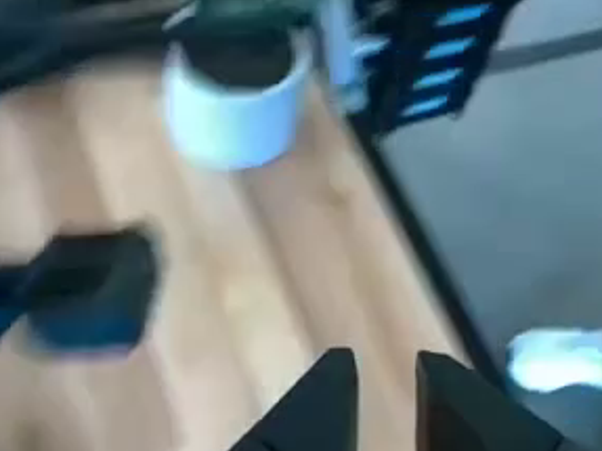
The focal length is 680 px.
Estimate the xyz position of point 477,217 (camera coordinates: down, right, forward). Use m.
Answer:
(-0.019, 0.421, 1.607)

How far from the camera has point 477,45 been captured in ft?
2.31

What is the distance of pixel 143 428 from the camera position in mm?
398

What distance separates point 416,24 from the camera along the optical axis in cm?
64.6

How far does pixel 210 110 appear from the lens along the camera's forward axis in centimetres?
45.4

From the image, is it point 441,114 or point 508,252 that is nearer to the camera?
point 441,114

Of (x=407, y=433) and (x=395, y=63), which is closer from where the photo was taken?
(x=407, y=433)

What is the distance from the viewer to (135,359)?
0.42 m

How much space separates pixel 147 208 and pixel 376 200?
6.45 inches

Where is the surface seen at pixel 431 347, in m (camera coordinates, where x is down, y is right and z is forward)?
(0.081, 0.087, 0.444)

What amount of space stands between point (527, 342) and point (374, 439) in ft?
3.59

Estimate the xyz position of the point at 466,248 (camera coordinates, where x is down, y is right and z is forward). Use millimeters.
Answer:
(54, 385, 1557)

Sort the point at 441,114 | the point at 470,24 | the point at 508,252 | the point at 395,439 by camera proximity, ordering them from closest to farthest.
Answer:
the point at 395,439 < the point at 470,24 < the point at 441,114 < the point at 508,252

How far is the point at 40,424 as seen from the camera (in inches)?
15.49

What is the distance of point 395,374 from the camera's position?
1.417ft

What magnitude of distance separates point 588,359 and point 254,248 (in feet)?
3.64

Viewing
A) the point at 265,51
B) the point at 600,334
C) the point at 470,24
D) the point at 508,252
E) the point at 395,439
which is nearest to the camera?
the point at 395,439

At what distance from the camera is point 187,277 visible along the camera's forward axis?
1.487ft

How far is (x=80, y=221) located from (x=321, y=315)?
0.17 m

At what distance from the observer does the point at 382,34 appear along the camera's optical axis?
65.3cm

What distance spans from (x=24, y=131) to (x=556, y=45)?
1.80 m

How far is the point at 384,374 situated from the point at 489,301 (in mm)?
1122

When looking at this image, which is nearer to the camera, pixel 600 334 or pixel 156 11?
pixel 156 11
